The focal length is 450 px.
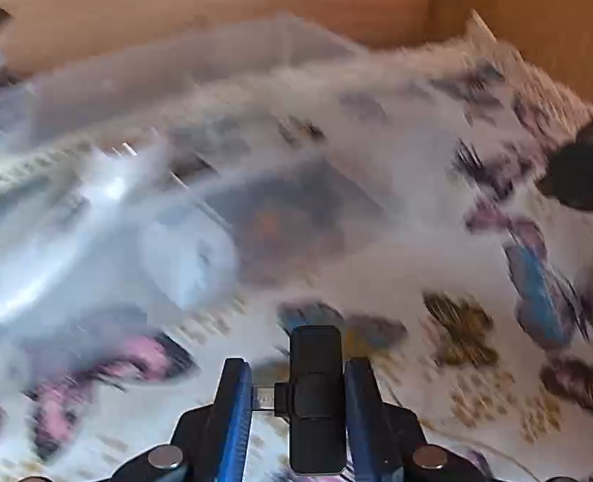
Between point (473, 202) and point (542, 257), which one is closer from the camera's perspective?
point (542, 257)

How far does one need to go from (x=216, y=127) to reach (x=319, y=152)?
16.5 cm

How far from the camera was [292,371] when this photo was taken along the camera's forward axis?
4.77 inches

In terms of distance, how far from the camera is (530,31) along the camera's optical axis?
0.339 meters

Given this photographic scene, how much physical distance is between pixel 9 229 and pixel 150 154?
0.103 metres

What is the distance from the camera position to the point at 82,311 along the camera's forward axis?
154 mm

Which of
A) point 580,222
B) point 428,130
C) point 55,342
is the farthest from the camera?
point 428,130

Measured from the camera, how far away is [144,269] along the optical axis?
159 millimetres

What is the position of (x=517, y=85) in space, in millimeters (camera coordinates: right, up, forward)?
(207, 149, 369)

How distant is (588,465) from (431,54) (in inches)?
14.62

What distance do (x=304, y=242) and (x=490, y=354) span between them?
0.106 m

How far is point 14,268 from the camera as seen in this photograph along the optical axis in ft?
0.403

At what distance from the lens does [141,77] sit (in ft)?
0.881

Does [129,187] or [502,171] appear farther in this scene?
[502,171]

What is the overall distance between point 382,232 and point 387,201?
2.6cm

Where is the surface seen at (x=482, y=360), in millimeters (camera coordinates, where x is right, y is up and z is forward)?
(84, -53, 186)

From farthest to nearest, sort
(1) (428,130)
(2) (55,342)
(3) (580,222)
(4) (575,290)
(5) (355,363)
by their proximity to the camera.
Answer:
(1) (428,130) → (3) (580,222) → (4) (575,290) → (2) (55,342) → (5) (355,363)

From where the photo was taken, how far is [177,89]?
0.976 feet

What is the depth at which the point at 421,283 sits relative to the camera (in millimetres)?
217

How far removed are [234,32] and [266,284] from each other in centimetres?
17.5

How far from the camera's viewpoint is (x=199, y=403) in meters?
0.167

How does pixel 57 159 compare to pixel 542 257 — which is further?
pixel 57 159

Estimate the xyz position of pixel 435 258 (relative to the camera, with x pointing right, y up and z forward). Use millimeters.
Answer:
(73, -9, 230)
